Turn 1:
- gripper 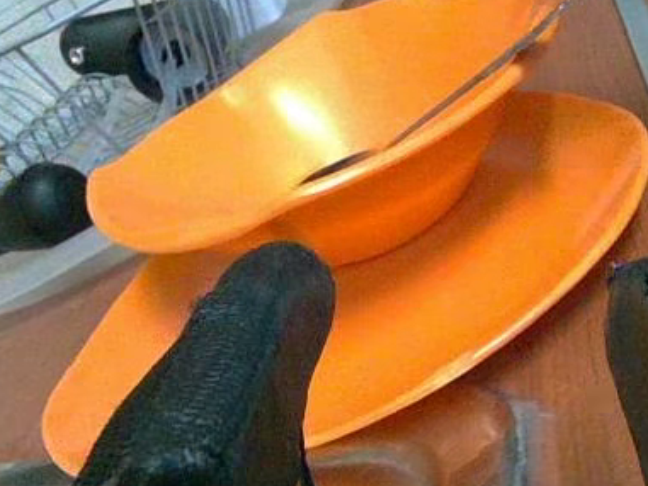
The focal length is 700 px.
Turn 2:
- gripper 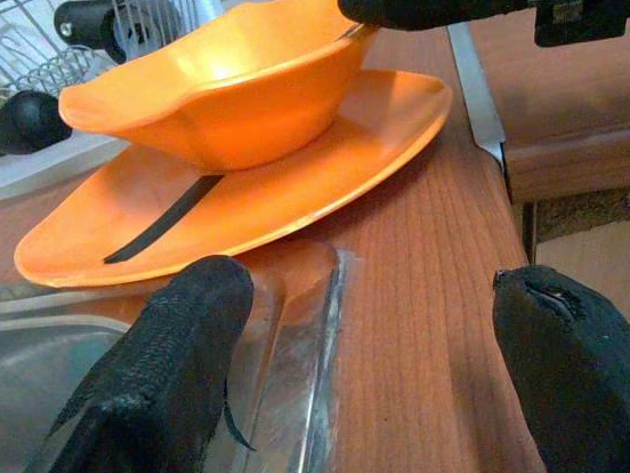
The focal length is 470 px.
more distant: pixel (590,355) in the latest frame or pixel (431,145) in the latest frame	pixel (431,145) in the latest frame
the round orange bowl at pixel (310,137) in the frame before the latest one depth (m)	0.33
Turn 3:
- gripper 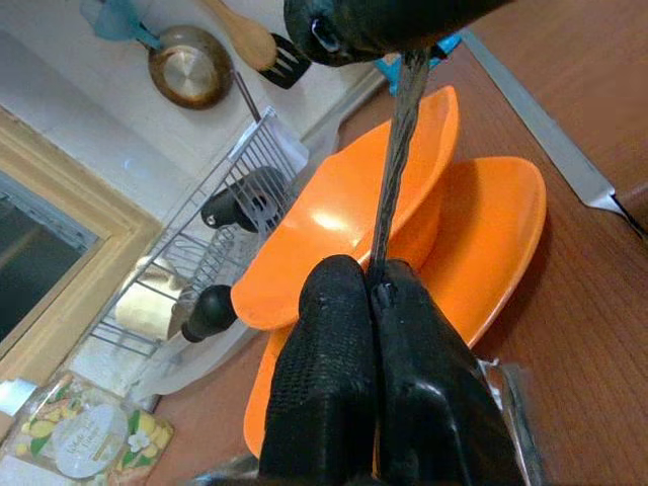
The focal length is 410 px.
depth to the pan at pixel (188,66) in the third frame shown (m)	0.71
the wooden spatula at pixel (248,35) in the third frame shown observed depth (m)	0.65
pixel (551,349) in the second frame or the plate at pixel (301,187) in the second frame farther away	plate at pixel (301,187) in the second frame
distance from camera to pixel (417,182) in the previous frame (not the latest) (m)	0.21
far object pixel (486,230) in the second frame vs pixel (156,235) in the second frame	pixel (156,235) in the second frame
